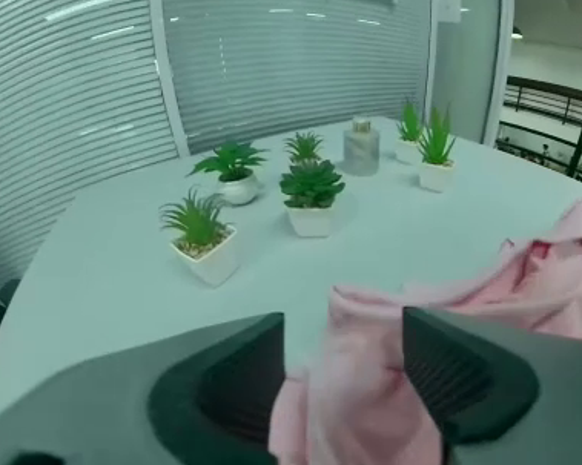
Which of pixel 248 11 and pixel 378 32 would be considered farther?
pixel 378 32

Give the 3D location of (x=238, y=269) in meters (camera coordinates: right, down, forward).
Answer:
(-0.057, 0.040, 0.255)

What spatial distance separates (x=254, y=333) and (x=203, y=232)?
16.6 centimetres

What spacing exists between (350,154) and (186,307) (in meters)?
0.329

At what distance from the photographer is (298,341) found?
0.582 feet

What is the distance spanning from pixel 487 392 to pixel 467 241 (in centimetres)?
24.0

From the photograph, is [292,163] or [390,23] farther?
[390,23]

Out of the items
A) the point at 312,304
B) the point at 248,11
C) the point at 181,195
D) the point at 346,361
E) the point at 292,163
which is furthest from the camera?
the point at 248,11

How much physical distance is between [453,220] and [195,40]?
2.463ft

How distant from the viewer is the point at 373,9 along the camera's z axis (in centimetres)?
59.3

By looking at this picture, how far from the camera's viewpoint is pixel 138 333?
0.204 meters

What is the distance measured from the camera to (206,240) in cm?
22.6

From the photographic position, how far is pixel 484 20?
83.4 centimetres

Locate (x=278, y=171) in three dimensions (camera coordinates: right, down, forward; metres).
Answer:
(-0.026, -0.120, 0.448)

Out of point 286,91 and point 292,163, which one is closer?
point 292,163

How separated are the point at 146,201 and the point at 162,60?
396 mm

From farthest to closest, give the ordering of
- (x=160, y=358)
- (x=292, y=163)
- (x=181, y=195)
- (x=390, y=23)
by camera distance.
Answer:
(x=390, y=23) > (x=181, y=195) > (x=292, y=163) > (x=160, y=358)

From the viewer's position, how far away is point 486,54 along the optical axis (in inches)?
38.84

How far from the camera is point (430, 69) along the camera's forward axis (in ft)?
2.653

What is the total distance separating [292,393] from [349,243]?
16.5 cm

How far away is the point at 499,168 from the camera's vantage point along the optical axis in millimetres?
344

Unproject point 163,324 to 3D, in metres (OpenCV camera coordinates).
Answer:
(-0.122, 0.088, 0.211)

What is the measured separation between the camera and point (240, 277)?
0.810 ft
